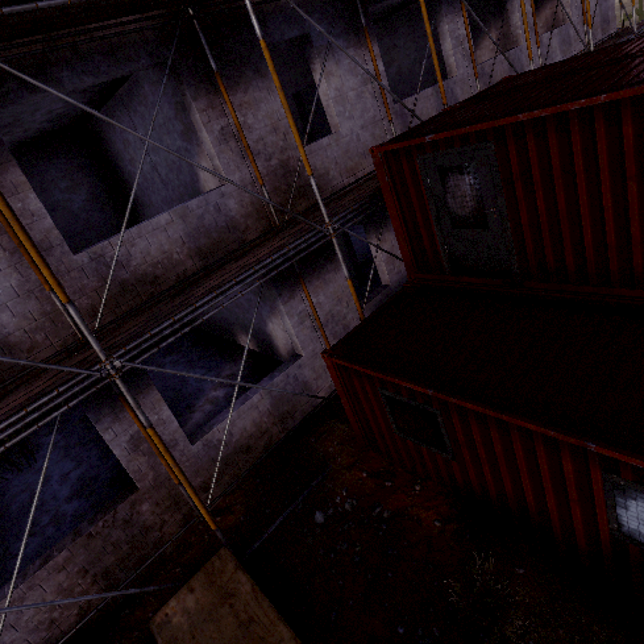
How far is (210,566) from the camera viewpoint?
613 centimetres

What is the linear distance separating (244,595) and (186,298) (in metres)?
4.03

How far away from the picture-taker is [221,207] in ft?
24.9

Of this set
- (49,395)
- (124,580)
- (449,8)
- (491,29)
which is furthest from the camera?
(491,29)

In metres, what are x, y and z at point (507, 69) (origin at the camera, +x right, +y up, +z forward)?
(5.87, 8.05, 12.94)

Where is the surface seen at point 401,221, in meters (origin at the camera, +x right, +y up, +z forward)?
(1.43, 1.86, 7.64)

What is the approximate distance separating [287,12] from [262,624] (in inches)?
392

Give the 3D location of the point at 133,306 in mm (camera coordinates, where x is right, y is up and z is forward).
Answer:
(-3146, 288, 6900)

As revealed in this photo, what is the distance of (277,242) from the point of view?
23.8 ft

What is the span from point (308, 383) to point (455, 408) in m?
4.69

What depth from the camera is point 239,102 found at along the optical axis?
294 inches

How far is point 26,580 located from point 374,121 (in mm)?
10861

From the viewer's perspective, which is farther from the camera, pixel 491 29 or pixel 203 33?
pixel 491 29

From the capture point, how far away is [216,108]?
7215mm

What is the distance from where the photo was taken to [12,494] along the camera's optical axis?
10.6 metres

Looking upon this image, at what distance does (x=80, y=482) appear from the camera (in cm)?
1005

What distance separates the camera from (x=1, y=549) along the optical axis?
29.6 ft

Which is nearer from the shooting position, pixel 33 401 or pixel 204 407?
pixel 33 401

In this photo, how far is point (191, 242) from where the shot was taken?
7347 millimetres

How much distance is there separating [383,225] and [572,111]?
578cm

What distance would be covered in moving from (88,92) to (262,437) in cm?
842

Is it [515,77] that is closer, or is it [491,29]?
[515,77]

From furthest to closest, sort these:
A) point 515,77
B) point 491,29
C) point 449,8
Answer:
point 491,29, point 449,8, point 515,77
